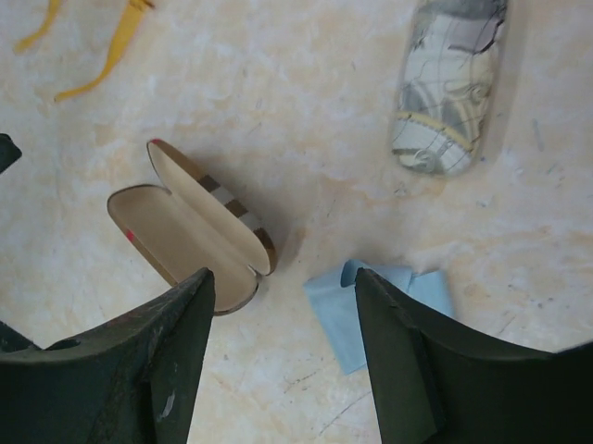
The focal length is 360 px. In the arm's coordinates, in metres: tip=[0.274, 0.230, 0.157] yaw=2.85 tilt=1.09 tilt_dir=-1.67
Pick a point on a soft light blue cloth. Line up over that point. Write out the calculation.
Soft light blue cloth: at (330, 291)
Going straight down, the gripper lands at: (346, 282)
Gap right in the image ≈ -0.014 m
Gap up in the image ≈ -0.007 m
Image right, in the arm's axes = (cos(yaw), sin(yaw)) = (cos(2.85), sin(2.85)) = (-0.958, 0.287)
Image up, in the arm's axes = (-sin(yaw), cos(yaw)) = (-0.287, -0.958)
Move = gap right * image right + gap up * image up = -0.014 * (-0.958, 0.287) + (-0.007) * (-0.287, -0.958) = (0.015, 0.003) m
New position = tip + move = (0.274, 0.230) + (0.015, 0.003) = (0.289, 0.233) m
Distance to move = sqrt(0.015^2 + 0.003^2) = 0.015 m
Already lined up (within 0.02 m)? 0.015 < 0.02, so yes
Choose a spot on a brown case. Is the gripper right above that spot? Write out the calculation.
Brown case: at (188, 226)
Going straight down, the gripper lands at: (346, 282)
Gap right in the image ≈ -0.156 m
Gap up in the image ≈ 0.054 m
Image right, in the arm's axes = (cos(yaw), sin(yaw)) = (cos(2.85), sin(2.85)) = (-0.958, 0.287)
Image up, in the arm's axes = (-sin(yaw), cos(yaw)) = (-0.287, -0.958)
Move = gap right * image right + gap up * image up = -0.156 * (-0.958, 0.287) + 0.054 * (-0.287, -0.958) = (0.134, -0.097) m
New position = tip + move = (0.274, 0.230) + (0.134, -0.097) = (0.408, 0.133) m
Distance to move = sqrt(0.134^2 + (-0.097)^2) = 0.165 m
Lined up (within 0.02 m)? 0.165 >= 0.02, so no
